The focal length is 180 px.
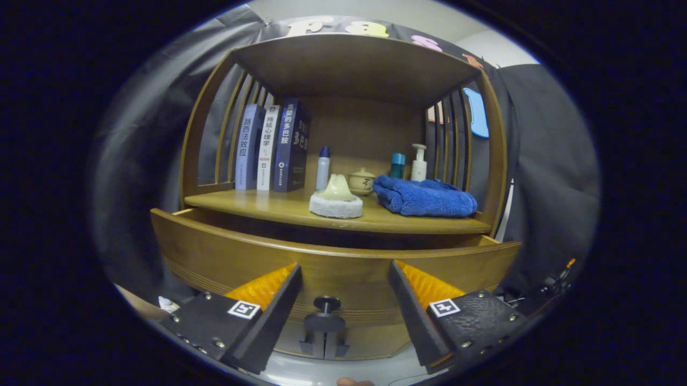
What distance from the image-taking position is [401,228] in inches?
8.76

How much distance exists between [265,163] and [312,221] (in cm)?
27.2

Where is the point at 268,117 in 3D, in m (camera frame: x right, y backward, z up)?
(-0.204, -0.369, 0.244)

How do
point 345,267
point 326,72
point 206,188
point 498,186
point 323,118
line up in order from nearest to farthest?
point 345,267 → point 498,186 → point 206,188 → point 326,72 → point 323,118

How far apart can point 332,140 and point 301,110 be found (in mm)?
164

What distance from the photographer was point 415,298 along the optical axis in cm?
8.5

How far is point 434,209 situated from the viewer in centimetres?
26.5

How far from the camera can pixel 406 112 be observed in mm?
524

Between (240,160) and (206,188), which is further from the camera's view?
(240,160)

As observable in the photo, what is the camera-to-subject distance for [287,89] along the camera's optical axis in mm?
441

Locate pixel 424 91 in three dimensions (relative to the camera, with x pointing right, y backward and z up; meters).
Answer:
(0.228, -0.384, 0.369)

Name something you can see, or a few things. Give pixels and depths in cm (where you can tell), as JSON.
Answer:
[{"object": "folded blue towel", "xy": [424, 197], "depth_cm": 26.4}, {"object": "slim bottle", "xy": [322, 168], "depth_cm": 45.9}, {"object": "drawer", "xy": [225, 254]}, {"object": "pump bottle", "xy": [418, 163], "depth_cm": 47.3}, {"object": "wooden cabinet", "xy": [343, 69], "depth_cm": 33.1}, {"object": "dark knob", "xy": [326, 304]}]

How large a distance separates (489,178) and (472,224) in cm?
10.4

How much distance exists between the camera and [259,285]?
0.097m

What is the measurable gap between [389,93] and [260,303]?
0.613m

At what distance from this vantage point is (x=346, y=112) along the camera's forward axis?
1.726 feet

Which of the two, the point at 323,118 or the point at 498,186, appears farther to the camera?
the point at 323,118

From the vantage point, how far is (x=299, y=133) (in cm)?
43.1
